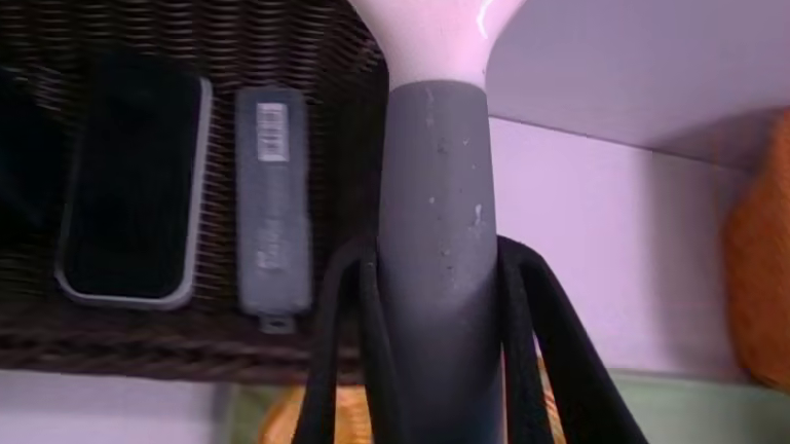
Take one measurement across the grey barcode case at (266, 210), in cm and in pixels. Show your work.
Actual size ≈ 3.8 cm
Edge pixels: (237, 211), (308, 210)
Size in the image = √((308 − 237)² + (211 − 210)²) = 71 px
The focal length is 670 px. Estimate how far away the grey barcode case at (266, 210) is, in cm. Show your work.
Depth = focal length × actual size / size in the image = 670 × 3.8 / 71 = 35.9 cm
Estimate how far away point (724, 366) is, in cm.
42.9
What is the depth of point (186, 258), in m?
0.33
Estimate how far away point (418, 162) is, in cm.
11.7
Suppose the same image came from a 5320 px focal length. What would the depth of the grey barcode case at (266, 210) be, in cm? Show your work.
Depth = focal length × actual size / size in the image = 5320 × 3.8 / 71 = 284.7 cm
